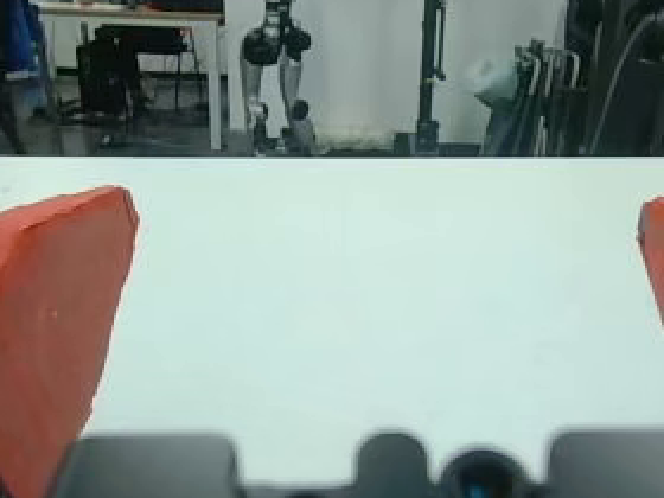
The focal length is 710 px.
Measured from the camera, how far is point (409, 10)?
2.977 m

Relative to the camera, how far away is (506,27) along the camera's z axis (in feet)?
9.732

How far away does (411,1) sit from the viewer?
296.1 cm

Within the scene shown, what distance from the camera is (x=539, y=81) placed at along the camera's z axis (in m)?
2.559

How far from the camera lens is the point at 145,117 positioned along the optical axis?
12.139 ft
